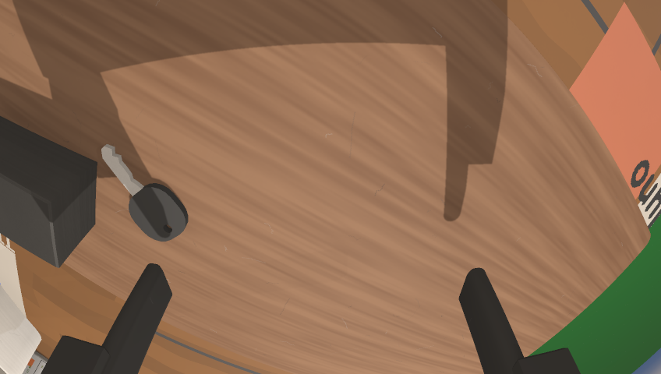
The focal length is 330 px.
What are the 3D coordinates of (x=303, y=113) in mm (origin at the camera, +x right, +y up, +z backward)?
(-9, 24, -103)

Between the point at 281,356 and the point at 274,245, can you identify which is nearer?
the point at 274,245

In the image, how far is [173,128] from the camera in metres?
0.104

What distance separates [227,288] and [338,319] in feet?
0.179

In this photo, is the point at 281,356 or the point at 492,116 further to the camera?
the point at 281,356

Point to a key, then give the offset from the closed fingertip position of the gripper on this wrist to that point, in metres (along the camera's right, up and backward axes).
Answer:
(149,202), offset (-0.063, 0.028, -0.006)

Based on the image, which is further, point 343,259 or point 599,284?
point 599,284

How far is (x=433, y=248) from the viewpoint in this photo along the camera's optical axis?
0.132 meters

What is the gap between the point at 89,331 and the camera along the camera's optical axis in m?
0.164

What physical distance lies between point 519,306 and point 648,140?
114 mm

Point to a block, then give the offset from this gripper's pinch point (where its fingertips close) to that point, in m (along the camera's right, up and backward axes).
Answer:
(44, 193), offset (-0.089, 0.032, 0.026)

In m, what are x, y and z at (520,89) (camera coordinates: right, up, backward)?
(0.067, 0.034, -0.100)

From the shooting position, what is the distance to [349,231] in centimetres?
12.6

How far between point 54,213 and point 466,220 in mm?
154

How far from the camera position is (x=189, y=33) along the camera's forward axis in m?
0.089

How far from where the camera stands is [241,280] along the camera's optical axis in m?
0.138

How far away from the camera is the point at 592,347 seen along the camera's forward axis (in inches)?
62.31

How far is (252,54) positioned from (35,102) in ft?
0.320

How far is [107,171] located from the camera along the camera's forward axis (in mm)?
110
